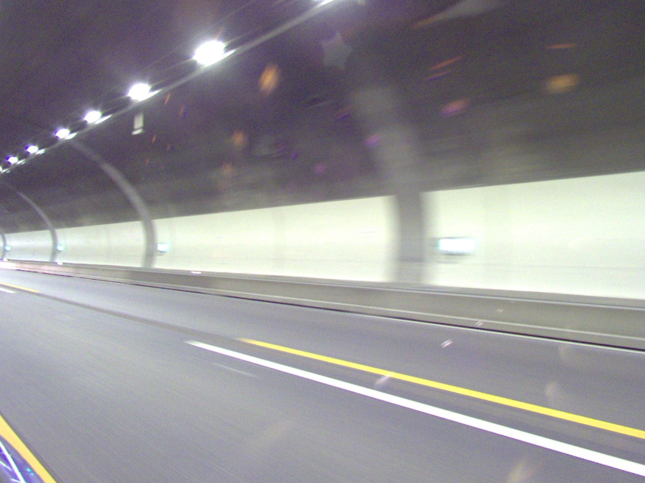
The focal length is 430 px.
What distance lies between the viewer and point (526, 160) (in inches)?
444

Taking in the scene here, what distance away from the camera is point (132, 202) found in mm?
27895

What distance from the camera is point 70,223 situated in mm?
37664

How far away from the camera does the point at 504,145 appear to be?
11.4 m

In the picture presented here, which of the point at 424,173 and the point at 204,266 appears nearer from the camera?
the point at 424,173

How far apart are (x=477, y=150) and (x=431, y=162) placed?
5.06ft

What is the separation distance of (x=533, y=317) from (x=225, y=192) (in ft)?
55.2

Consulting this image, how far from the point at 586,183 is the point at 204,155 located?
15.3m

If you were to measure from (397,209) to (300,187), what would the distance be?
14.8 feet

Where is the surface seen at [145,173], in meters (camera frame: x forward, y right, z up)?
(24.33, -9.63, 3.61)

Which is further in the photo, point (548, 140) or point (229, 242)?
point (229, 242)

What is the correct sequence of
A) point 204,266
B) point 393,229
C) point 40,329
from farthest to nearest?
point 204,266 → point 393,229 → point 40,329

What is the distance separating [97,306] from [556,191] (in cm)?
1247

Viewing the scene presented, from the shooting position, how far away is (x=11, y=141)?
1070 inches

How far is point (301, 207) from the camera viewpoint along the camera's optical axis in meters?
18.0

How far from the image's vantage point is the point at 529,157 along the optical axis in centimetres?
1119

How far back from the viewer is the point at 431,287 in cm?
1366

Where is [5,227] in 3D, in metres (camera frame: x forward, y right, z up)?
(52.75, -36.68, 1.55)

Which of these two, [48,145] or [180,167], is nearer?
[180,167]

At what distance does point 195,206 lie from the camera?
23385 millimetres

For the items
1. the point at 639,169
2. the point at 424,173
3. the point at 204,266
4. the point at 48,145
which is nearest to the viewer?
the point at 639,169

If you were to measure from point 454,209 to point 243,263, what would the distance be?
11280 mm

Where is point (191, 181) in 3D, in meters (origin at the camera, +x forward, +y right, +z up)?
(22.15, -6.51, 2.94)
